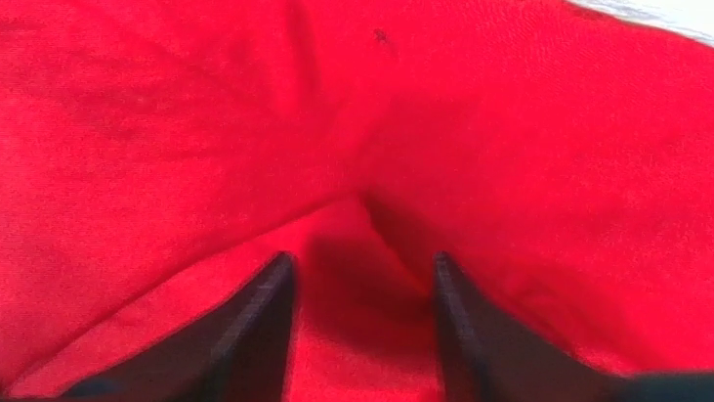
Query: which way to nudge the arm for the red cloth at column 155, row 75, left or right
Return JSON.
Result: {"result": "left"}
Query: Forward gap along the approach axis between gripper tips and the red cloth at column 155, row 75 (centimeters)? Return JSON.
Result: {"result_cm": 4.7}
